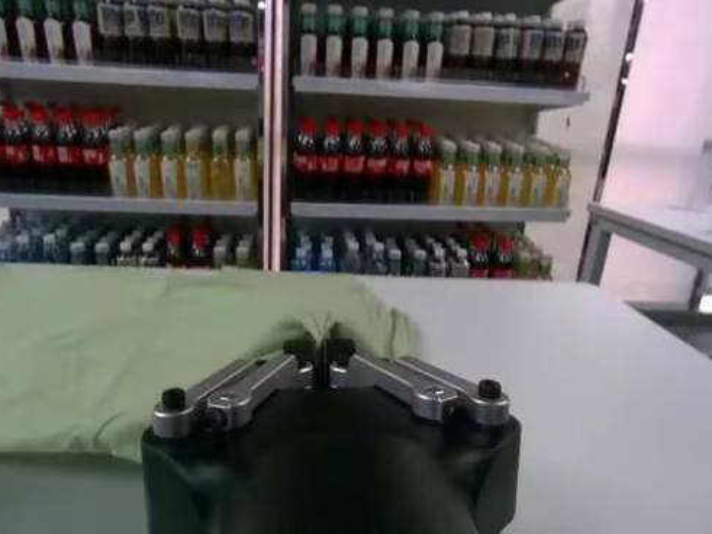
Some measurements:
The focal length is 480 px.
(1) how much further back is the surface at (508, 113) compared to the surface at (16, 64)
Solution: about 1.9 ft
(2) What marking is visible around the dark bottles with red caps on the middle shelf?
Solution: Red labels
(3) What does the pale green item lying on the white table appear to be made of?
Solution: It appears to be made of fabric.
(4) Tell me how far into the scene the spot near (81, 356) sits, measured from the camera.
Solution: about 1.4 ft
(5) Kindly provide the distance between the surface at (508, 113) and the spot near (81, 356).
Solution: about 5.7 ft
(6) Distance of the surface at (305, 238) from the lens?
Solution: about 5.4 ft
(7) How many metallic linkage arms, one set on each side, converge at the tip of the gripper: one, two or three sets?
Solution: Two sets of metallic linkage arms converge at the tip of the gripper.
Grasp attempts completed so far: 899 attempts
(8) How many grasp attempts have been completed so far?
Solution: A total of 899 grasp attempts have been completed so far.
